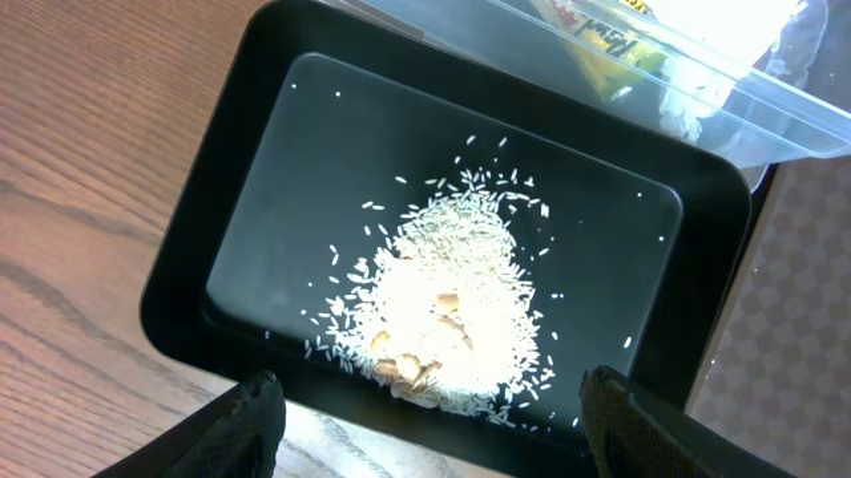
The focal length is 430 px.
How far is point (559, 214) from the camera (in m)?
0.252
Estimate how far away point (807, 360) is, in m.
0.258
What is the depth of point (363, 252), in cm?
24.5
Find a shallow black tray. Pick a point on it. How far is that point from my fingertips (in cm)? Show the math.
Where the fingertips would meet: pixel (424, 392), depth ≈ 9.5 cm
Shallow black tray: pixel (323, 145), depth ≈ 24.6 cm
Forward = object depth - fingertip depth = 24.6 - 9.5 = 15.1 cm
Right of the fingertips ≈ -5.9 cm
Down from the fingertips ≈ -8.8 cm
Straight-line distance = sqrt(forward^2 + right^2 + down^2) = sqrt(15.1^2 + (-5.9)^2 + (-8.8)^2) = 18.4 cm
